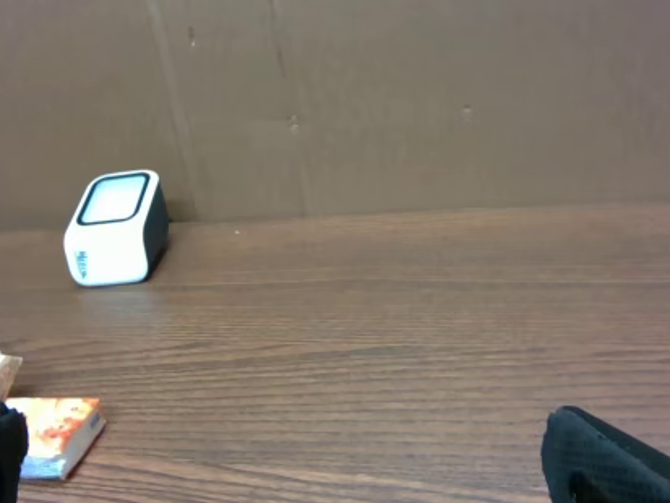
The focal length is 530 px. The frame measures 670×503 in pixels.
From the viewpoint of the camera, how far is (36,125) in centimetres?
67.3

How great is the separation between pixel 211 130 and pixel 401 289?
0.315 m

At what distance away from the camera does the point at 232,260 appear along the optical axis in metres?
0.575

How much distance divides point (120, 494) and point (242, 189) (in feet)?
1.363

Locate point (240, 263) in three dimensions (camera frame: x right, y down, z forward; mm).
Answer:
(-102, 13, 564)

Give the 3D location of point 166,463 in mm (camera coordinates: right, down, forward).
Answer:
(-108, 135, 330)

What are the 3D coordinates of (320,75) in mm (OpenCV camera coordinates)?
(-17, -194, 576)

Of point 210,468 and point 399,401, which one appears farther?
point 399,401

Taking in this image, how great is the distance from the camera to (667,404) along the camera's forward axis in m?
0.334

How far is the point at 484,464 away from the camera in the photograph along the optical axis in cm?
30.8

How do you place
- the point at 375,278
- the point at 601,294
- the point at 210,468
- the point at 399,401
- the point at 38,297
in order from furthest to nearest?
1. the point at 38,297
2. the point at 375,278
3. the point at 601,294
4. the point at 399,401
5. the point at 210,468

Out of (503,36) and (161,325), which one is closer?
(161,325)

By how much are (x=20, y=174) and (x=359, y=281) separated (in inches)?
21.18

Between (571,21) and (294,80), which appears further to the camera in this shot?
(294,80)

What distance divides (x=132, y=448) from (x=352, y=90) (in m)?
0.418

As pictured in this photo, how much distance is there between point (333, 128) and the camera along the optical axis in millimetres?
603

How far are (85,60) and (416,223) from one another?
445 mm

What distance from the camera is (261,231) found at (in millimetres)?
633

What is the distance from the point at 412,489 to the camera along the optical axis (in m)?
0.298

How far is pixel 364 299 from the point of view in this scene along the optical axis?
47.4cm

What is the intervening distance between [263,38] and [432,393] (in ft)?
1.354

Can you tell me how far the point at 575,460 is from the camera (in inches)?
3.51

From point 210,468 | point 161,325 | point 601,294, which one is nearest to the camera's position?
point 210,468
